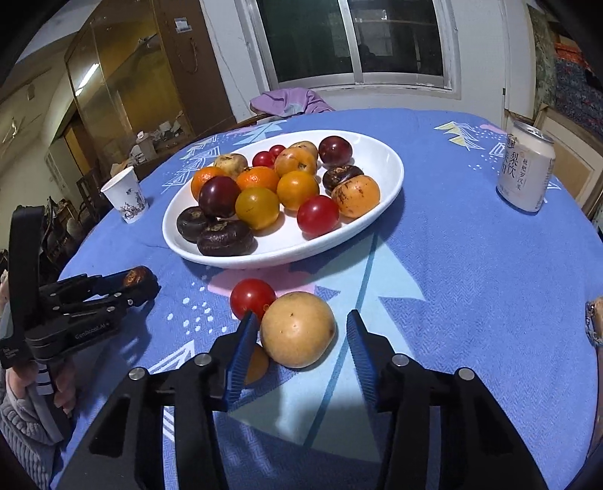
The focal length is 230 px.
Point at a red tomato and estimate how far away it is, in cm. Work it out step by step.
Position in the image: (251, 297)
Edges: (237, 318), (263, 280)
Apparent span = sqrt((263 - 237)^2 + (318 - 280)^2) = 46 px
Physical span: about 2.9 cm
Depth = focal length * physical span / apparent span = 230 * 2.9 / 46 = 14.5 cm
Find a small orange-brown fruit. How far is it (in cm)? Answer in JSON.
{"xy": [258, 363], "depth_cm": 11.4}
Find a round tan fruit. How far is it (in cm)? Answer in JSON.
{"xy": [297, 330], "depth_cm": 11.3}
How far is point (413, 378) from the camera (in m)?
0.07
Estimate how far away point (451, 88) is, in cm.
84.4
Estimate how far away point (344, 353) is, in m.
0.13
